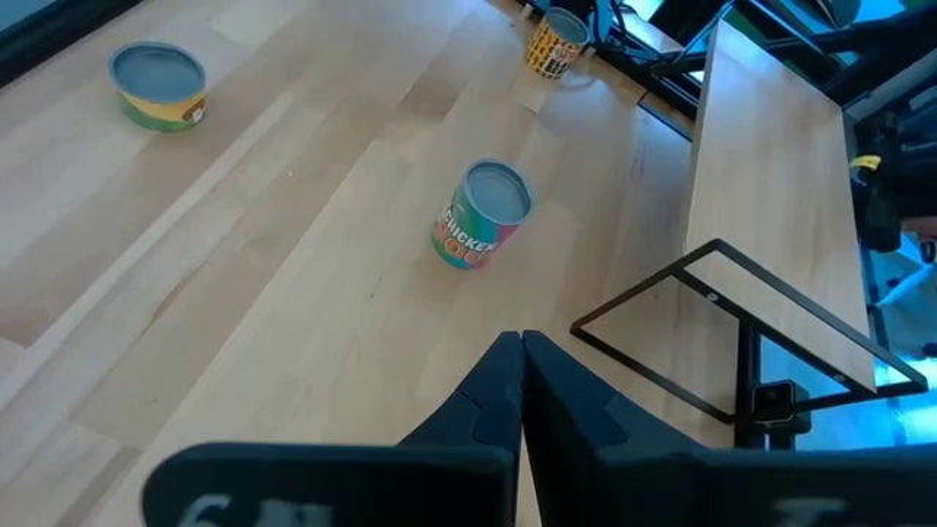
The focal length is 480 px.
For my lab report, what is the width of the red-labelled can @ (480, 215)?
Around 5.6 cm
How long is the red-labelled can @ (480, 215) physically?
Around 10.3 cm
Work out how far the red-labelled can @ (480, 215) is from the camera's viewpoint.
Around 38.0 cm
